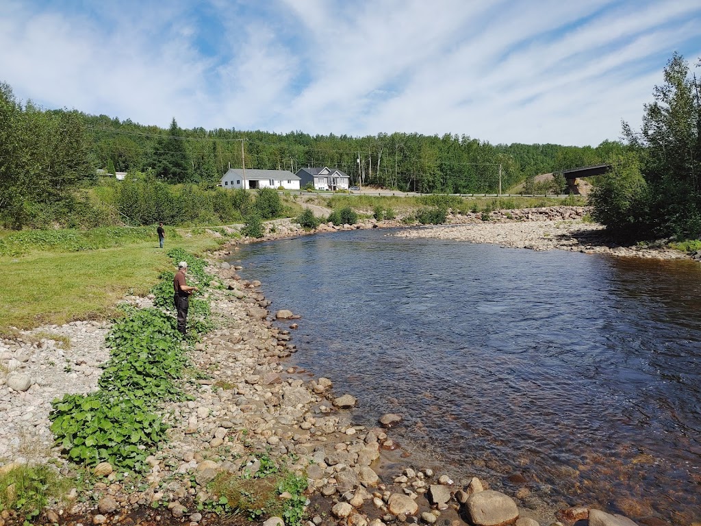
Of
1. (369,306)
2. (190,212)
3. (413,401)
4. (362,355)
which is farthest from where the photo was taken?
(190,212)

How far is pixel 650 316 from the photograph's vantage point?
20484mm

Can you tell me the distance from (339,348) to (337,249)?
31403 millimetres

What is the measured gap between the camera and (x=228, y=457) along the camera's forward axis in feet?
31.2

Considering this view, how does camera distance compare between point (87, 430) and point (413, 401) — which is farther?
point (413, 401)

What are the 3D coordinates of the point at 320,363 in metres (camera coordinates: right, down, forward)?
(-1.12, 3.76, 16.09)

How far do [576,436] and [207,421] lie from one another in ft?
30.7

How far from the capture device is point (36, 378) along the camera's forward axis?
441 inches

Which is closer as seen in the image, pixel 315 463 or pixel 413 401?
pixel 315 463

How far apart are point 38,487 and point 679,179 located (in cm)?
5334

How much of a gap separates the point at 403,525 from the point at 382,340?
10602 millimetres

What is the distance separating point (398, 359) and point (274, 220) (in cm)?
5809

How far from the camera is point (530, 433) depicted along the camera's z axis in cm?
1105

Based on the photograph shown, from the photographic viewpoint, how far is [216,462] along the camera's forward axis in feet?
30.3

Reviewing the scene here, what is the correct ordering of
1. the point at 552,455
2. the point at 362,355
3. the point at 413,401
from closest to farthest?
1. the point at 552,455
2. the point at 413,401
3. the point at 362,355

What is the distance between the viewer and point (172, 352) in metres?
13.8

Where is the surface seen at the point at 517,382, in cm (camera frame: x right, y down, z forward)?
(543, 388, 1394)

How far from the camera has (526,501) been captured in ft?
28.5

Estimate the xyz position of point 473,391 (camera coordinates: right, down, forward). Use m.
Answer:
(3.85, 4.02, 13.44)

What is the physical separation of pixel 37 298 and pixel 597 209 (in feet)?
166

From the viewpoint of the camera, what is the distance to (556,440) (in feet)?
35.1

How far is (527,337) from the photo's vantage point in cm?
1803

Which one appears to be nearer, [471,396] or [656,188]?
[471,396]
